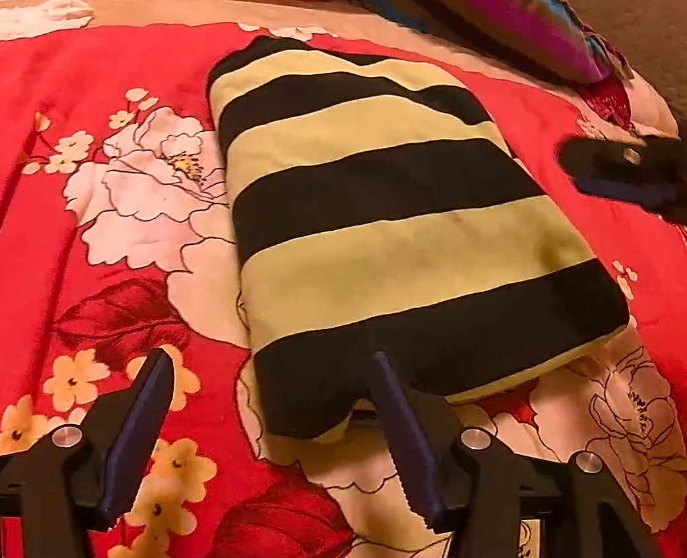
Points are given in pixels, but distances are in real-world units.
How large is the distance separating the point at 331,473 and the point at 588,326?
14.3 centimetres

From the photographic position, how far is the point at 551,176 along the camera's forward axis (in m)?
0.378

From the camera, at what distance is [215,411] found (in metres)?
0.152

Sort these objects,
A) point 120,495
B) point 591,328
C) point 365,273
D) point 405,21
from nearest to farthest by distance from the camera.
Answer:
point 120,495, point 365,273, point 591,328, point 405,21

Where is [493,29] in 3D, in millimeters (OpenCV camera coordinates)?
(306, -457, 642)

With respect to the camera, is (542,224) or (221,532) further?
(542,224)

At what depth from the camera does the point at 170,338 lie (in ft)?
0.537

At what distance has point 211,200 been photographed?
0.736 ft

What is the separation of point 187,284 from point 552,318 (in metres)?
0.175

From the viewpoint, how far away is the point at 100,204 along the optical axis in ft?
0.651

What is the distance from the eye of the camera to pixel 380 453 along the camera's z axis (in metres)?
0.159

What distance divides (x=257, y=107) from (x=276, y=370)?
152 millimetres

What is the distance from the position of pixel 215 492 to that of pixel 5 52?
0.410m

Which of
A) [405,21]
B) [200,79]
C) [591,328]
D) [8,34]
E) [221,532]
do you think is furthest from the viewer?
[405,21]

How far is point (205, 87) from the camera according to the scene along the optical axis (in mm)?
294

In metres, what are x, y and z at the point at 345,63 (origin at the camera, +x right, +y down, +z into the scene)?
(0.006, -0.146, 0.255)

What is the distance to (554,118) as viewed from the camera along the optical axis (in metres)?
0.512

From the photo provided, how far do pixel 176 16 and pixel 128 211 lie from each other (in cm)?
43.4

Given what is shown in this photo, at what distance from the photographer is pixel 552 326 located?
0.580ft

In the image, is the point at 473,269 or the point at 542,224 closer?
the point at 473,269

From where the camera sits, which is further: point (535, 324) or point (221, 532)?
point (535, 324)

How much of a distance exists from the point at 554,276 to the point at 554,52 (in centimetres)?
74.4

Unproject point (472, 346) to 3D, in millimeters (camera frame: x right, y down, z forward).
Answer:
(52, 27, 157)
